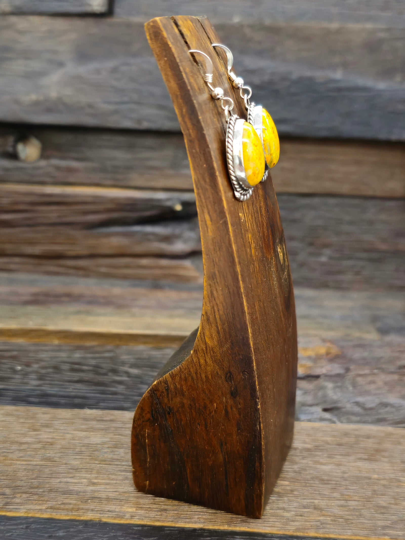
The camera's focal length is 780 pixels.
(1) Estimate how far from the lens the twisted silver rope border at (229, 162) is.
Solution: Around 228 mm
(2) distance camera the teardrop gemstone at (252, 155)
Solution: Around 231 mm
(3) Relative to the camera, is the silver bezel setting at (236, 158) nearer than the point at (34, 433)? (yes/no)
Solution: Yes
(4) Tell me if the wooden earring display stand at (241, 315) is nearer to the camera than 100 mm. (yes/no)
Solution: No
(5) How far from the teardrop gemstone at (252, 155) is the wooden earring display stand at (241, 315)?
Solution: Around 49 mm
(6) How far back from the lens is the point at (198, 68)?
Solution: Around 233 mm
(7) What is the true 3D distance from the twisted silver rope border at (229, 162) to the silver bezel setting at (236, 158)?
Solution: Around 2 mm
(8) what is distance of the point at (204, 121) to the camera
Solution: Around 227 mm
